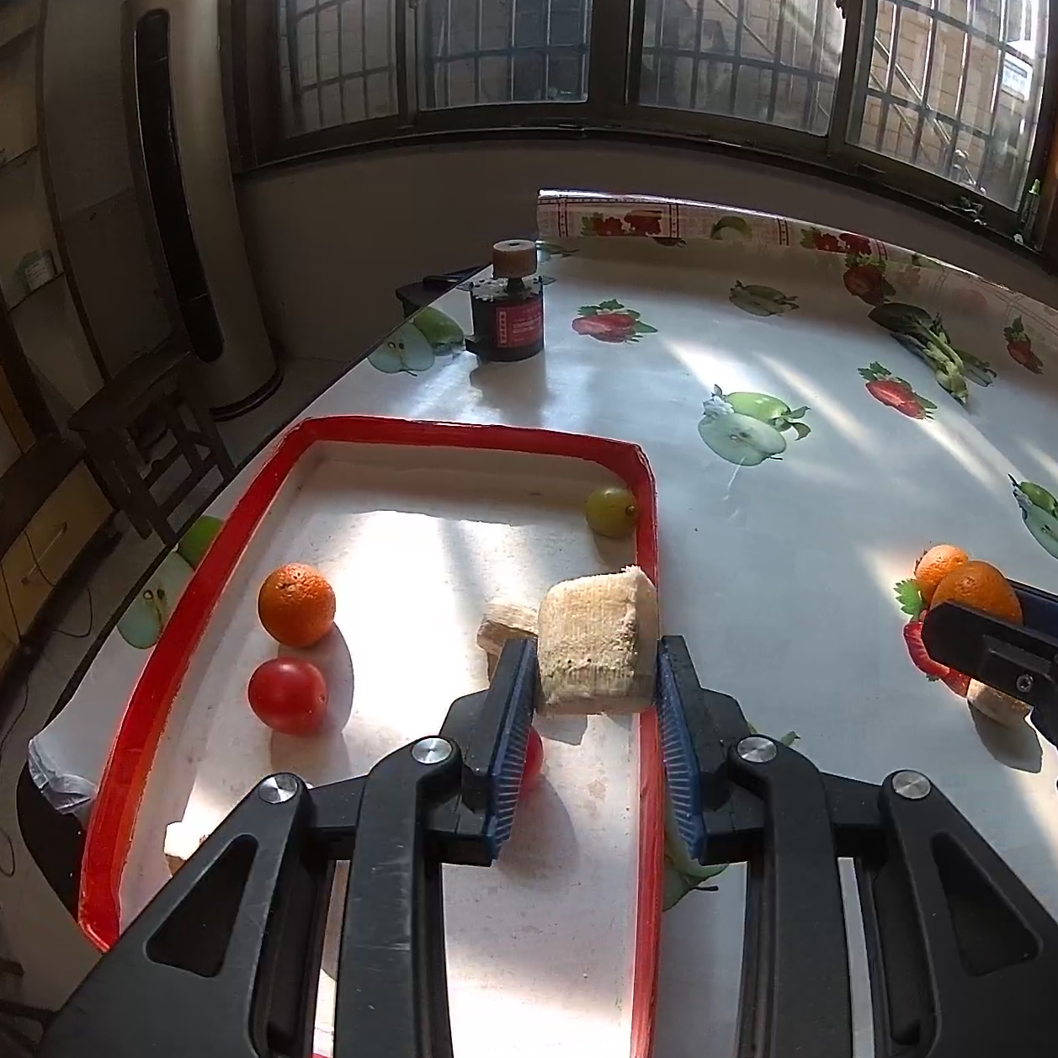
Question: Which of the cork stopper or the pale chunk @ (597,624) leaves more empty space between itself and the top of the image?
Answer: The pale chunk.

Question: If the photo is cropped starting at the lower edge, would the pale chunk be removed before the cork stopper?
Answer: Yes.

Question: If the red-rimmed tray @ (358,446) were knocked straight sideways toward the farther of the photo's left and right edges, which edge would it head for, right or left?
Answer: Right.

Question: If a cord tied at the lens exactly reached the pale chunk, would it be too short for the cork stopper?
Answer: Yes.

